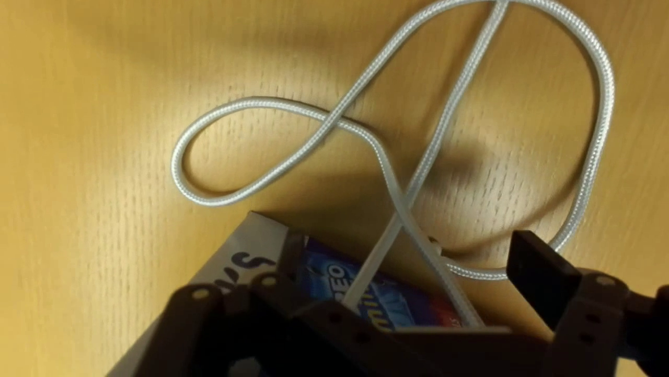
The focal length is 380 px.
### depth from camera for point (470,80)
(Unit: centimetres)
That's 20.3 centimetres.

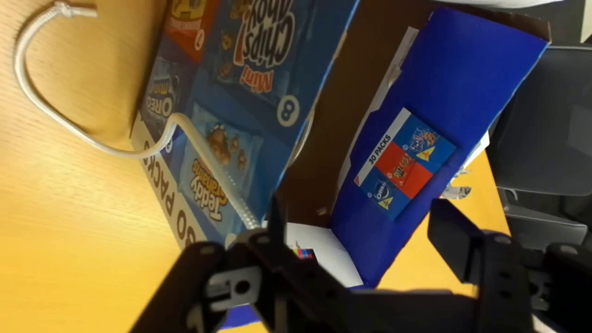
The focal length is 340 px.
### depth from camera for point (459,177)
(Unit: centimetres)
That's 83.6 centimetres.

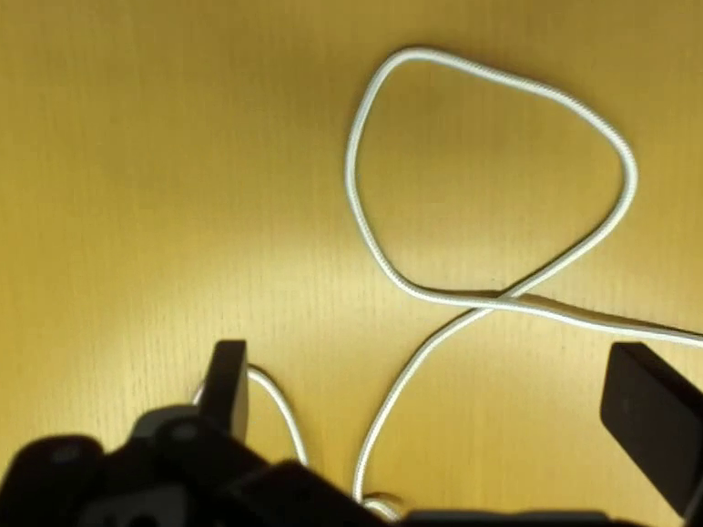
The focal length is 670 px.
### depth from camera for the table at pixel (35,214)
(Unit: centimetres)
That's 38.8 centimetres.

